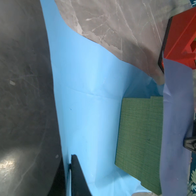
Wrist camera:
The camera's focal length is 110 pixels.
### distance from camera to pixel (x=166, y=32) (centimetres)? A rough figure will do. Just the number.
37

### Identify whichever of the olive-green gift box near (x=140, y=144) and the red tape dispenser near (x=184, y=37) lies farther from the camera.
red tape dispenser

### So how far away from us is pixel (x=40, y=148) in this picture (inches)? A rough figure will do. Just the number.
5

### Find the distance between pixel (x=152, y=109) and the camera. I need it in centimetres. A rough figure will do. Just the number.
20

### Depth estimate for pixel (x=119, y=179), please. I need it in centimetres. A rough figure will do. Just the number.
24

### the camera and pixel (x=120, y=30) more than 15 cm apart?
yes

